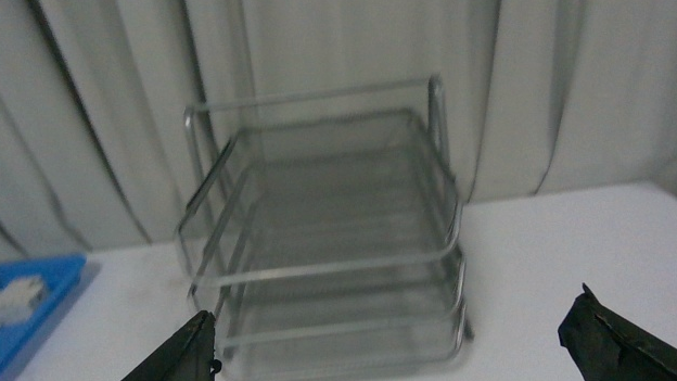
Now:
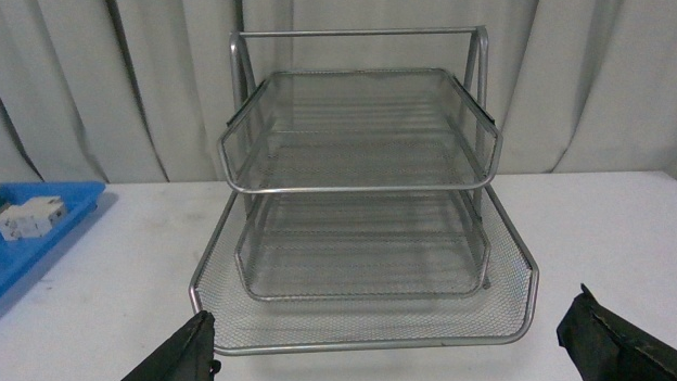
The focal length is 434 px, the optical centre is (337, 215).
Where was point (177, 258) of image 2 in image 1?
[159, 333]
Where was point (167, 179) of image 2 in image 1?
[149, 242]
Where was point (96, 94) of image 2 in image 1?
[66, 171]
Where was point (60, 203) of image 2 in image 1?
[40, 284]
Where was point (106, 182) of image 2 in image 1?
[89, 252]
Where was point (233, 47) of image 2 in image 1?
[188, 122]
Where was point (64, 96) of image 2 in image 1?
[36, 175]
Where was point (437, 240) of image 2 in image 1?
[421, 287]
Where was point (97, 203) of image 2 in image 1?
[79, 276]
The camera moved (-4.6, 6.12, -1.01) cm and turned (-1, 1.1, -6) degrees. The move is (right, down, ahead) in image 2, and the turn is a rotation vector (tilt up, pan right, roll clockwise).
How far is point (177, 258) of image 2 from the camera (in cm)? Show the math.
Match in image 1: (159, 333)
Lens distortion: small
With the camera's turn undone = (159, 333) rotated by (1, -1.1, 6) degrees = (139, 306)
Disparity in y = 306 - 258 = 48 px
Pixels from centre = 306 - 215 = 91 px
Depth = (focal length * move down - pixels from centre * move ahead) / disparity = (434 * 6.12 - 91 * (-1.01)) / 48 = (2656.08 - (-91.91)) / 48 = 2747.99 / 48 = 57.2 cm
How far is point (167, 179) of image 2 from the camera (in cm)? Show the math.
Match in image 1: (149, 242)
Lens distortion: small
With the camera's turn undone = (149, 242) rotated by (1, -1.1, 6) degrees = (138, 214)
Disparity in y = 214 - 179 = 35 px
Pixels from centre = 214 - 215 = -1 px
Depth = (focal length * move down - pixels from centre * move ahead) / disparity = (434 * 6.12 - (-1) * (-1.01)) / 35 = (2656.08 - 1.01) / 35 = 2655.07 / 35 = 75.9 cm
